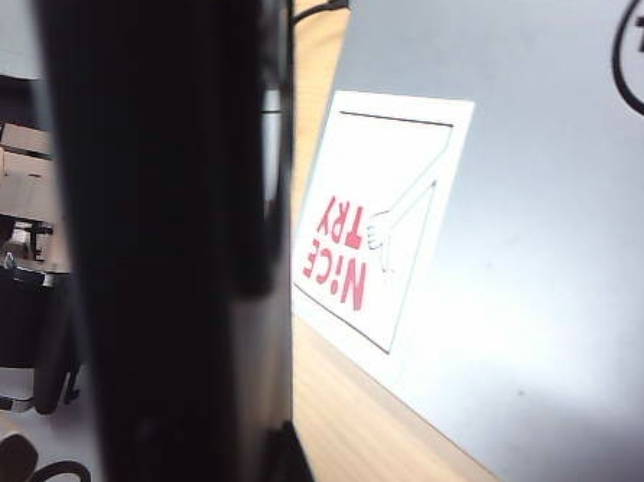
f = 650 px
Q: Roughly how far is the spot at pixel (410, 433) from the spot at pixel (549, 41) in the actual scene? I need it in cm. Tell me briefly.
A: Just about 13.6 cm.
Q: How far away from the viewer does the spot at pixel (3, 186) sit? I need it in cm. Tell me briefly.
A: 398.0 cm.
Q: Which is nearest the camera out of the spot at pixel (364, 123) and the spot at pixel (549, 41)? Tell me briefly.
A: The spot at pixel (549, 41) is closest.
Q: Tell me the distance between the camera and the spot at pixel (410, 433). I need it in cm. Tell me briefly.
A: The camera is 23.2 cm from the spot at pixel (410, 433).
Q: So how far away from us is the spot at pixel (26, 196) in this picture? I need it in cm. Tell me briefly.
A: Roughly 404.1 cm.
Q: 200 cm — is the spot at pixel (29, 285) closer than that to the camera? Yes or no?
A: No
Q: What is the distance between the camera and the spot at pixel (452, 247)? I need it in cm. Tell me briefly.
A: Close to 19.7 cm.
